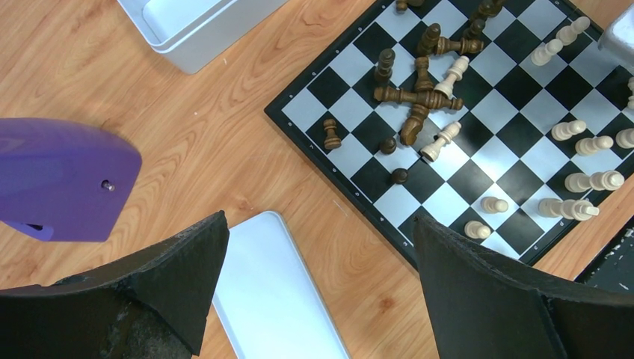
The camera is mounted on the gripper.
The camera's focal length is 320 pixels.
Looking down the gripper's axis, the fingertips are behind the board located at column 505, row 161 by 124 millimeters.
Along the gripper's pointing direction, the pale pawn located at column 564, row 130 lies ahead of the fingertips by 134 millimeters.
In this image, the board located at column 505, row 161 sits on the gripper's right.
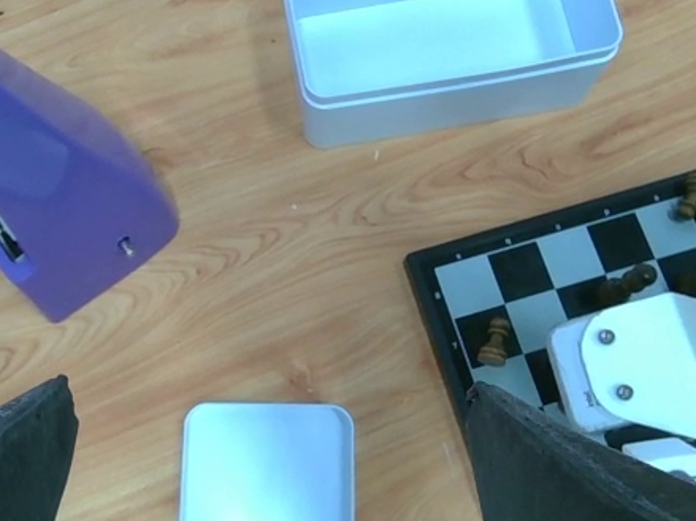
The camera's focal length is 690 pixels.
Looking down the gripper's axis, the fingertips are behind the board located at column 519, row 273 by 198 millimeters.
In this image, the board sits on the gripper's right.
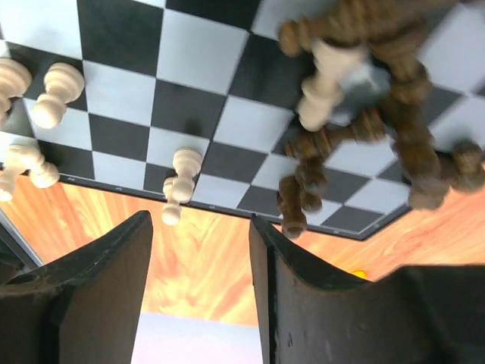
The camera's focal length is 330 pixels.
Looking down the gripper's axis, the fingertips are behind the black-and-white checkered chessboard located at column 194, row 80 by 42 millimeters.
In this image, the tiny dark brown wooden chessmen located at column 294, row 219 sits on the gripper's right.
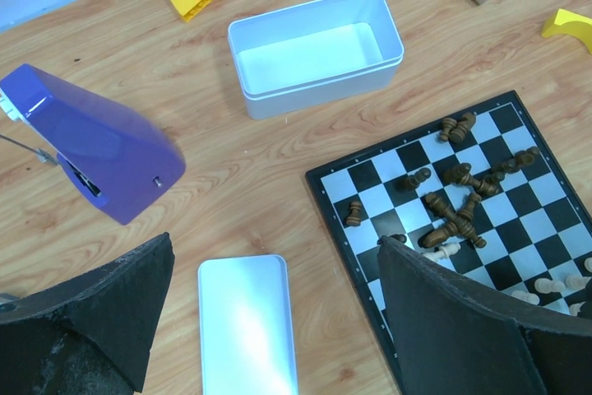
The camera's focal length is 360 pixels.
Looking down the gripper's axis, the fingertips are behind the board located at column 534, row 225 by 150 millimeters.
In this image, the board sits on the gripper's right.
